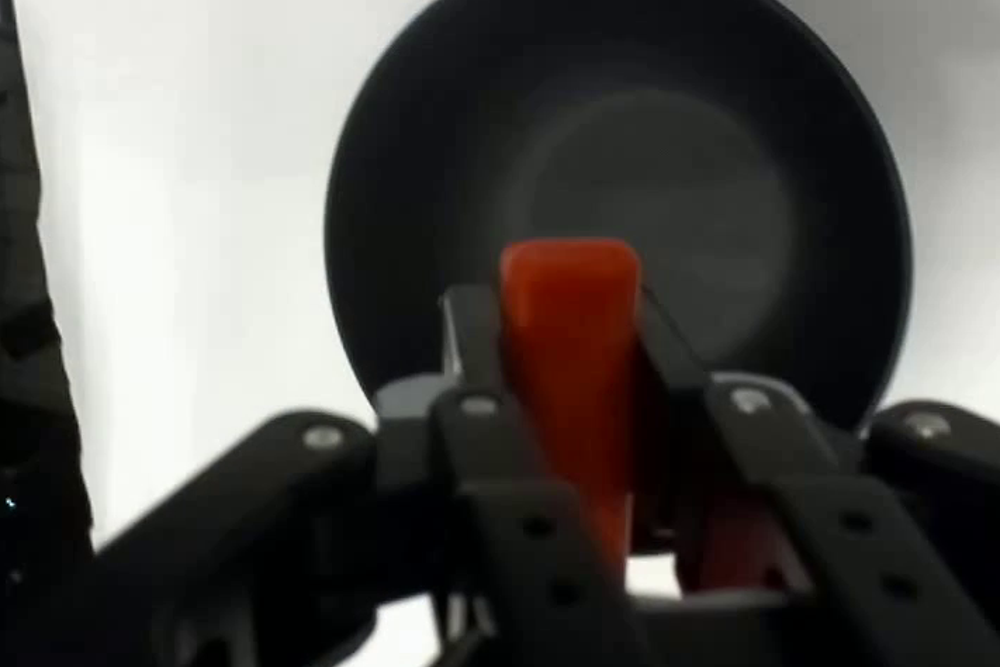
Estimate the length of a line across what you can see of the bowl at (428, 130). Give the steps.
Physical size ≈ 18.8 cm
Edges: (334, 159), (904, 197)
Size in pixels = √((904 - 334)² + (197 - 159)²) = 571 px
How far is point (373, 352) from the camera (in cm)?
38.5
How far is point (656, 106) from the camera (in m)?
0.37
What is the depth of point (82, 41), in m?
0.55
